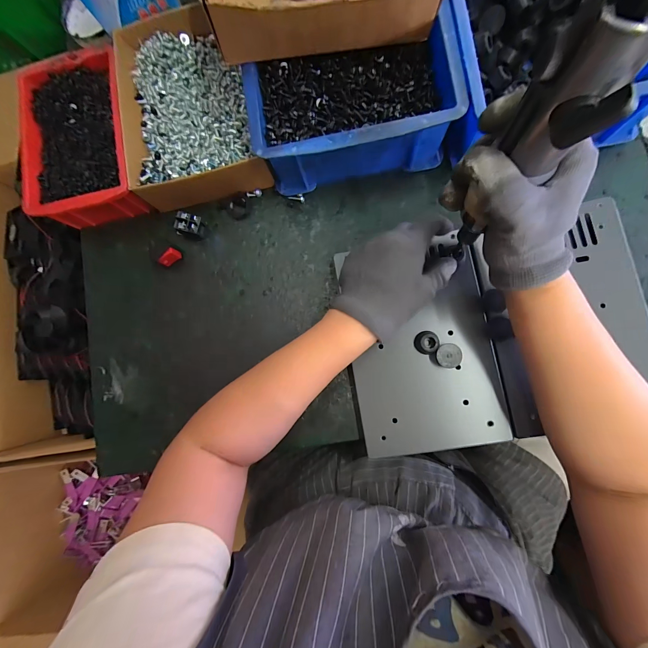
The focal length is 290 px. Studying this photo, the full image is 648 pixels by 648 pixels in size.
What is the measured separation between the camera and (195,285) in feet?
1.24

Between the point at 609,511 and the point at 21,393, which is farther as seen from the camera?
the point at 21,393

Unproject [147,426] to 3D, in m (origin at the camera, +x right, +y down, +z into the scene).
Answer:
(-0.207, 0.121, 0.346)

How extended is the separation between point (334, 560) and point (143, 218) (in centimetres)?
43.0

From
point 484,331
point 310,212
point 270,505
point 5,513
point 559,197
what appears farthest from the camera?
point 5,513

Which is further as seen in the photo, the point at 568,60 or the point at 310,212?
the point at 310,212

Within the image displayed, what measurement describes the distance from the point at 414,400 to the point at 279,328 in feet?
0.57

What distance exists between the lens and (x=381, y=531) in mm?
222

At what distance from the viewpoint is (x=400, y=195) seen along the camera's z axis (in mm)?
353

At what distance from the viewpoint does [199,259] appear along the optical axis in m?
0.38

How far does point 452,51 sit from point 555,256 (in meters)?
0.23

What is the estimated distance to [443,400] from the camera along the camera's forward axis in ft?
1.01

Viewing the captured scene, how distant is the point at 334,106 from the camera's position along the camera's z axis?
1.003 feet

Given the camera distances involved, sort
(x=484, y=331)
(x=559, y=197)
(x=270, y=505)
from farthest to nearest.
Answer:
1. (x=270, y=505)
2. (x=484, y=331)
3. (x=559, y=197)

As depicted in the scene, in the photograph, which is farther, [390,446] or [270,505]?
[270,505]

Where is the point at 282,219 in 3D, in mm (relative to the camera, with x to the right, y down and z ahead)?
(-52, -130, 366)

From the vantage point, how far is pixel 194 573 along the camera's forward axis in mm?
175

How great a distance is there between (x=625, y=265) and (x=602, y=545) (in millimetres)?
259

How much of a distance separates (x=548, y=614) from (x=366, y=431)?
17.7 cm

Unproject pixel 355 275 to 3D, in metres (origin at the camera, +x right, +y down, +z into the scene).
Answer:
(0.030, -0.046, 0.277)

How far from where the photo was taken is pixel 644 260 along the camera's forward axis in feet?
1.02

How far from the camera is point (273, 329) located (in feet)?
1.17

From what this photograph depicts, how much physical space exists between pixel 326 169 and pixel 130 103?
25.4 cm
